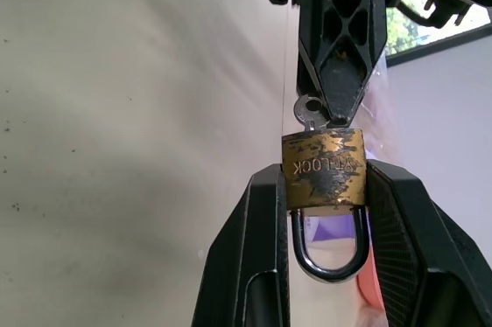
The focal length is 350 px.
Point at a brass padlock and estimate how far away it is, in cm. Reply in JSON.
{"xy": [324, 161], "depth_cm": 9.4}
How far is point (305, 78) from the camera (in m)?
0.114
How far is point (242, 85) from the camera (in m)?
0.322
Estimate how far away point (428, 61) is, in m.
0.917
